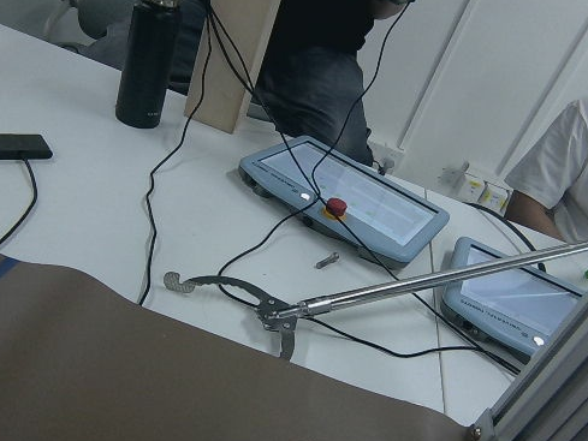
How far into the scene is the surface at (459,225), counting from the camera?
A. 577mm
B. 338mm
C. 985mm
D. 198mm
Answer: C. 985mm
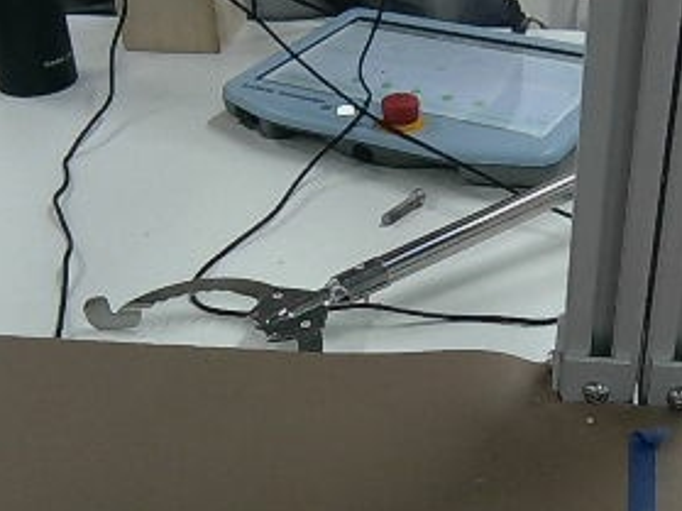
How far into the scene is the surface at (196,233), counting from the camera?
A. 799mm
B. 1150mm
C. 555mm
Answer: A. 799mm
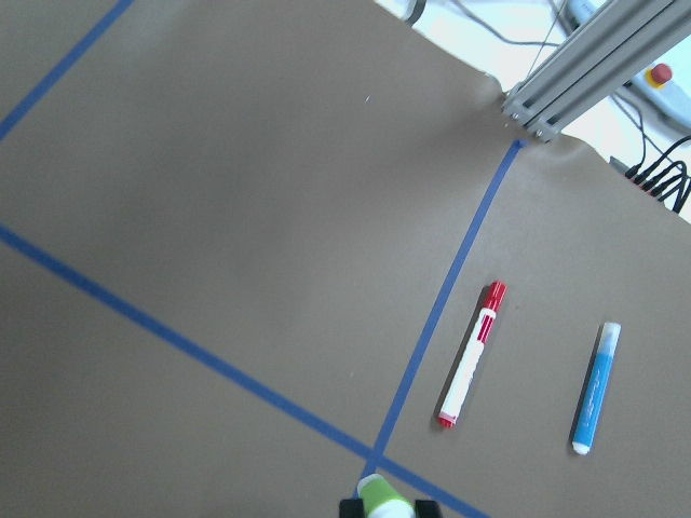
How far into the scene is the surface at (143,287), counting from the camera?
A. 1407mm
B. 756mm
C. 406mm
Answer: C. 406mm
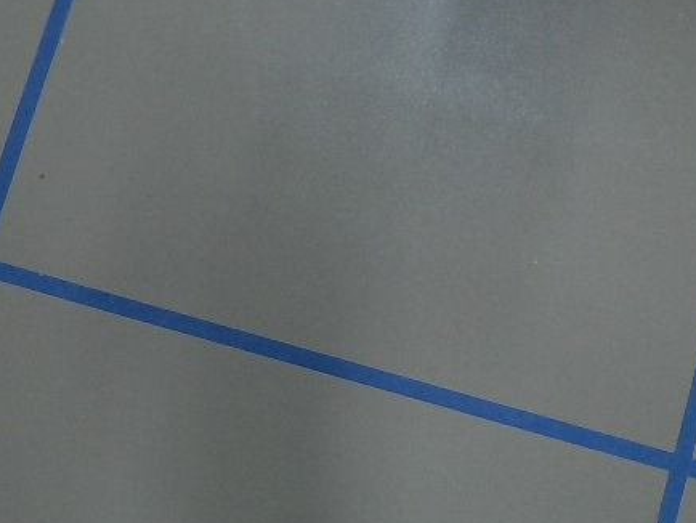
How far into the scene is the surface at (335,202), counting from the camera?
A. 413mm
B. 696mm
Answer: A. 413mm
